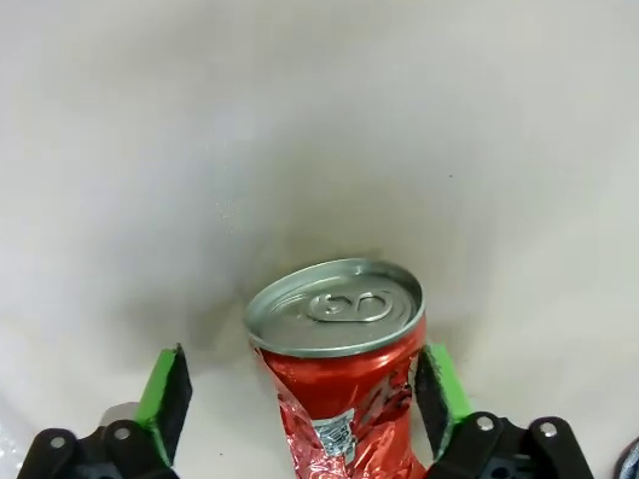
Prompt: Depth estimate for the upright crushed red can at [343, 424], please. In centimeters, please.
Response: From the viewpoint of this photo, the upright crushed red can at [343, 424] is 11.3 centimeters away.

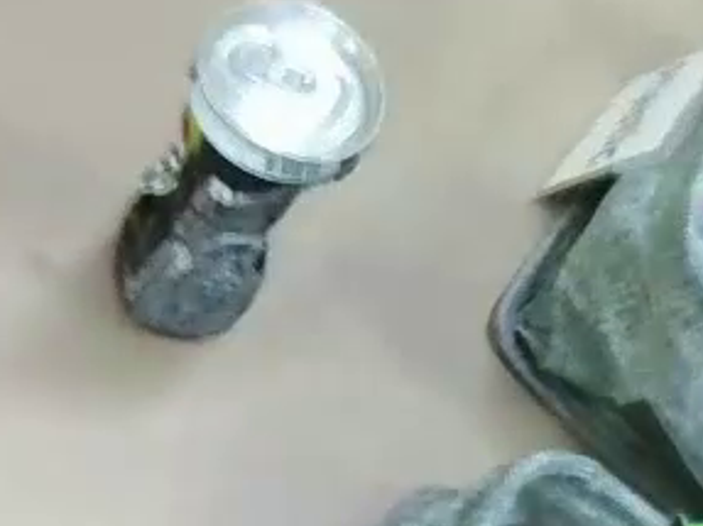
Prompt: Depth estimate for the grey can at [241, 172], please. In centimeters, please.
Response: From the viewpoint of this photo, the grey can at [241, 172] is 23.5 centimeters away.

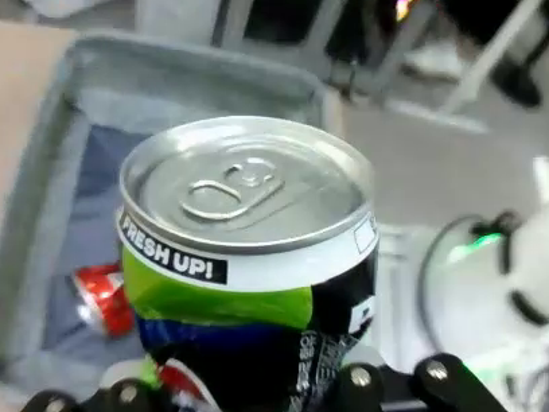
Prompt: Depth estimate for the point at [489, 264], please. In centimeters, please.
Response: From the viewpoint of this photo, the point at [489, 264] is 48.5 centimeters away.

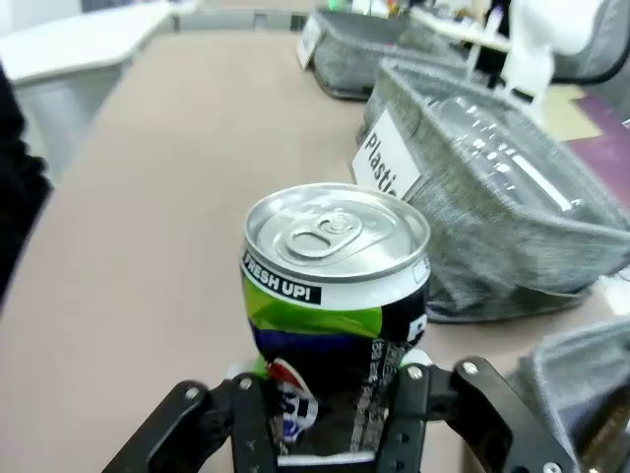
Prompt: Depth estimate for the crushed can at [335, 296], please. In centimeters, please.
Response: From the viewpoint of this photo, the crushed can at [335, 296] is 8.9 centimeters away.

